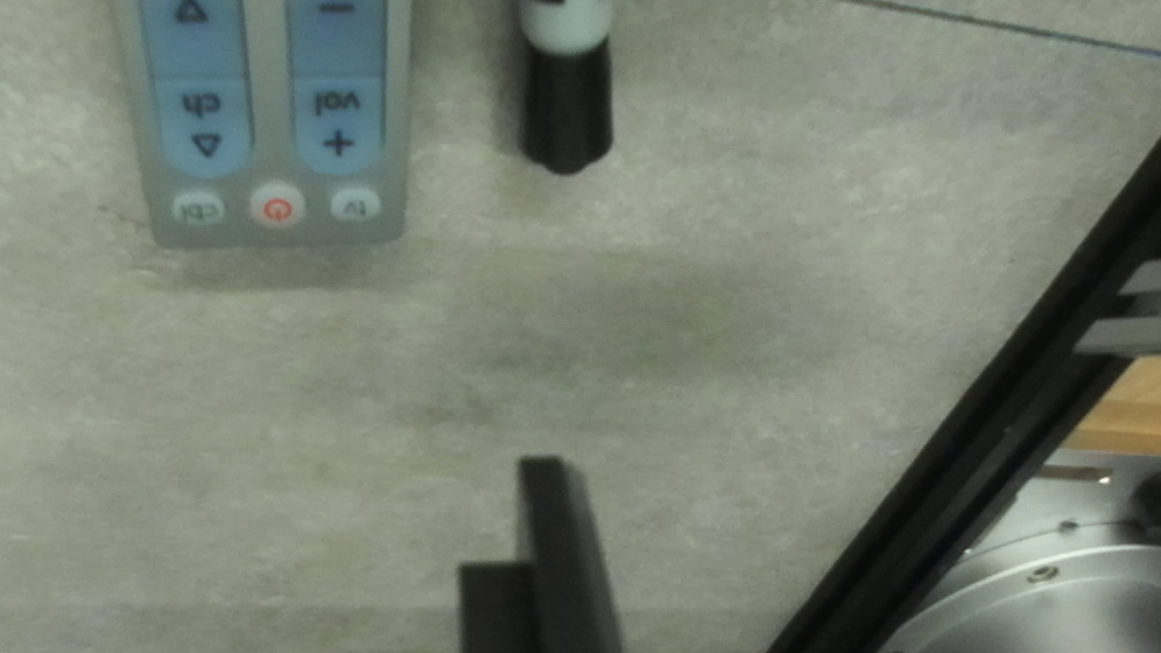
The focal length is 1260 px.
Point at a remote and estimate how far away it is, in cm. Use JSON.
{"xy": [278, 53], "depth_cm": 20.3}
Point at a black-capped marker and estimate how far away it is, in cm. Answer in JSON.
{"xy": [565, 27], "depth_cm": 21.2}
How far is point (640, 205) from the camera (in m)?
0.27
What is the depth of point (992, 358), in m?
0.32
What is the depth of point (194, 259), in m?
0.26
